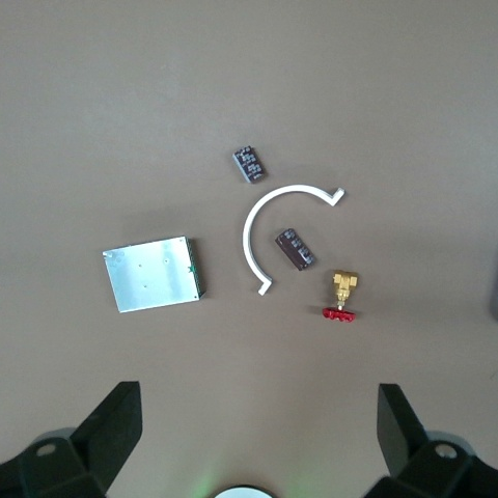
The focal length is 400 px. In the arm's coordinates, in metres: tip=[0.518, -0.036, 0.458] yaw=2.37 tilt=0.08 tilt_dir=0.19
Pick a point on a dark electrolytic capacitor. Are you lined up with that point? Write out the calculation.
Dark electrolytic capacitor: at (292, 244)
Where the gripper would land: (291, 249)
Offset right in the picture ≈ 0.000 m
Offset up in the picture ≈ 0.007 m
Picture right, in the arm's axes = (cos(yaw), sin(yaw)) = (cos(2.37), sin(2.37)) = (-0.717, 0.697)
Picture up, in the arm's axes = (-sin(yaw), cos(yaw)) = (-0.697, -0.717)
Move = offset right * picture right + offset up * picture up = 0.000 * (-0.717, 0.697) + 0.007 * (-0.697, -0.717) = (-0.005, -0.005) m
Goal = tip + move = (0.518, -0.036) + (-0.005, -0.005) = (0.513, -0.041) m
Length of the move = sqrt((-0.005)^2 + (-0.005)^2) = 0.007 m
Lined up (within 0.02 m)? 0.007 < 0.02, so yes
